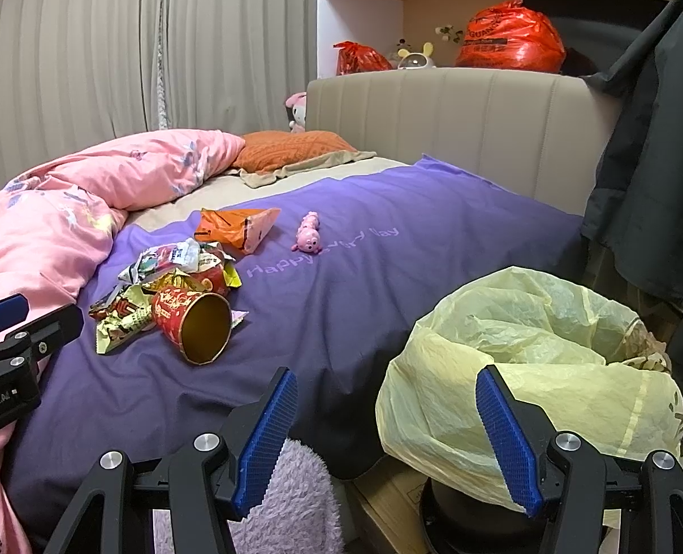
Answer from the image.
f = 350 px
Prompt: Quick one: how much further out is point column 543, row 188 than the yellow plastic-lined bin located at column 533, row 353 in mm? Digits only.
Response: 500

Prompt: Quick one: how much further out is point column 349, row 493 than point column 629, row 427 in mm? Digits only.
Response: 252

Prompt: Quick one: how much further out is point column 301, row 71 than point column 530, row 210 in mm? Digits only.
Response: 1565

